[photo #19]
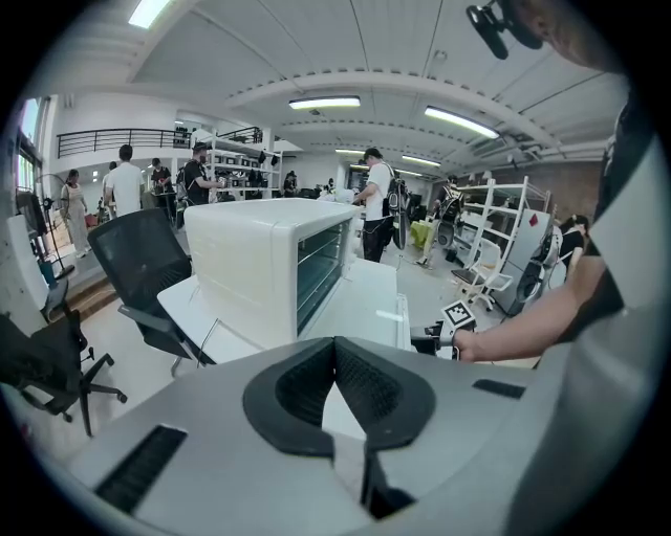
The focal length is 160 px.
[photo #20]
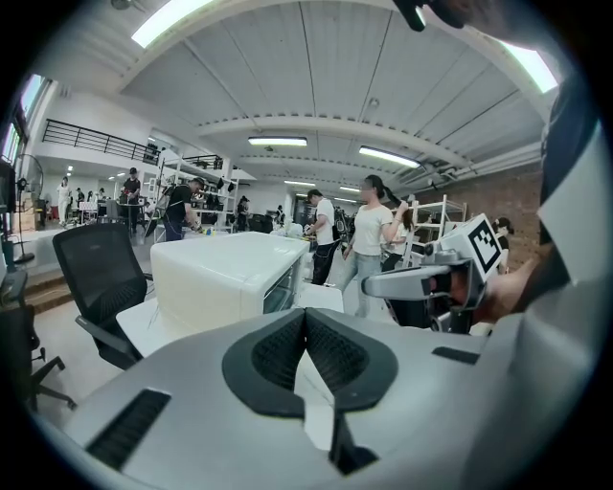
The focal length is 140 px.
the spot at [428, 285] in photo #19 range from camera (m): 2.19
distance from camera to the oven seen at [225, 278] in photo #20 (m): 0.17
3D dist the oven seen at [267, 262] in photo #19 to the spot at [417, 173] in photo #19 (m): 5.56
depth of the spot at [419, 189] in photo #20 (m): 3.55
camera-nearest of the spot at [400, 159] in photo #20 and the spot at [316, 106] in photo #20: spot at [316, 106] in photo #20
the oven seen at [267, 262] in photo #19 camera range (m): 0.19
